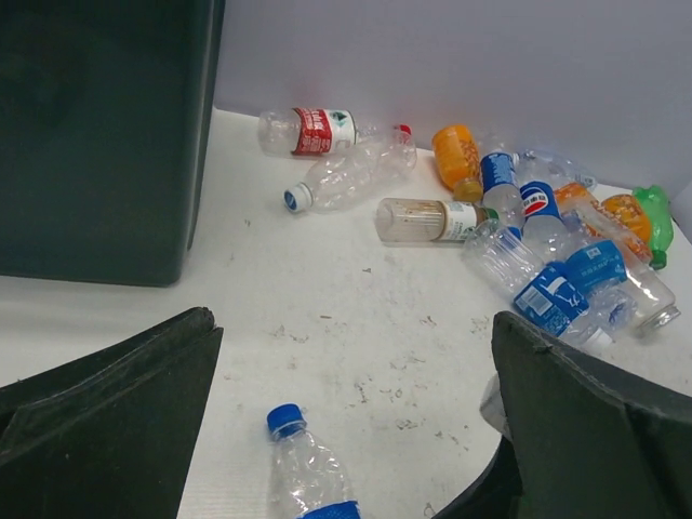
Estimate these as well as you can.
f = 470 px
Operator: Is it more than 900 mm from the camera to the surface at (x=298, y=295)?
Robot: No
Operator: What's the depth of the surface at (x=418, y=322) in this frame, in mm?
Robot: 539 mm
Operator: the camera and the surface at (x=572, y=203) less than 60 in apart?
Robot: Yes
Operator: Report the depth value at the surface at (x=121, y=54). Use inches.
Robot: 11.1 in
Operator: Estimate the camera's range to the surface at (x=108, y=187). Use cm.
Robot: 36.6 cm
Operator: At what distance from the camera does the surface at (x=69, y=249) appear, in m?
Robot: 0.420 m
